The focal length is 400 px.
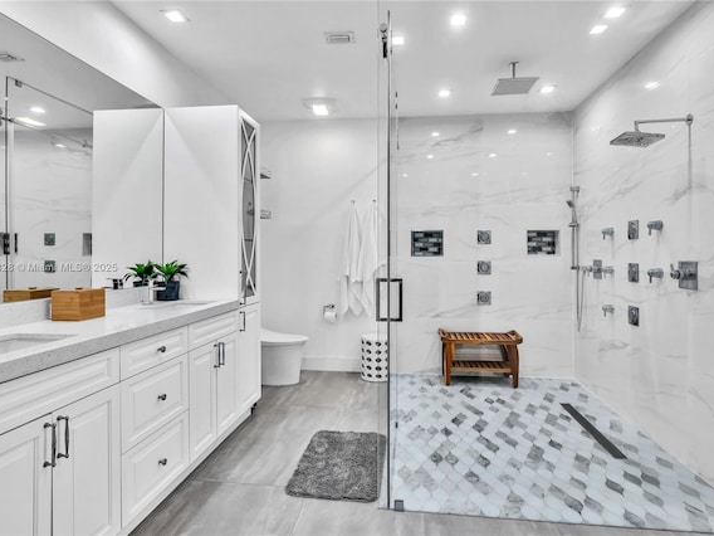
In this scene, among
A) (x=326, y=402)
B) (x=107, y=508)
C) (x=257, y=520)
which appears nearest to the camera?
(x=107, y=508)

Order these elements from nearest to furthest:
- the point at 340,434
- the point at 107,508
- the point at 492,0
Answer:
the point at 107,508 → the point at 492,0 → the point at 340,434

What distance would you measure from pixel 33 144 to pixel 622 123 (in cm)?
300

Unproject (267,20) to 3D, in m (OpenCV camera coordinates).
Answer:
(-0.55, -1.50, 2.46)

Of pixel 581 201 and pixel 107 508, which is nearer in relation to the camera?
pixel 107 508

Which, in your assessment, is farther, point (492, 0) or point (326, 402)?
point (326, 402)

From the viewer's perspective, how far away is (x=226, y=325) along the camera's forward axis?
2.50m

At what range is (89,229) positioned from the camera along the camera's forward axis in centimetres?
222

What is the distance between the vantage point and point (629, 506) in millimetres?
1817

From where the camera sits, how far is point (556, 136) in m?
2.41

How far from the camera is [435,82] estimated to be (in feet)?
8.24

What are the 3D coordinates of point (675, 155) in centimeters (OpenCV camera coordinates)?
(162, -57, 204)

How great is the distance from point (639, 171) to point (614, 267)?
54 centimetres

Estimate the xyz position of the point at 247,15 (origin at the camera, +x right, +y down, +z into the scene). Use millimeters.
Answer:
(-654, -1499, 2403)

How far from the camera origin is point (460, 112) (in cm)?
255

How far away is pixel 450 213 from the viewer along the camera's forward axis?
263cm

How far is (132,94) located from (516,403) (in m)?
3.04

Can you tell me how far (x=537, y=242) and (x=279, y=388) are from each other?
8.10 ft

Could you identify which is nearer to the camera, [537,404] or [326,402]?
[537,404]

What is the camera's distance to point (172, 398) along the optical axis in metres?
1.90

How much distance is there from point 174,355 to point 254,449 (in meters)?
0.90

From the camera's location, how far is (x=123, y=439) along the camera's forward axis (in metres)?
1.56

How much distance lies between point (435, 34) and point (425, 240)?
122 cm
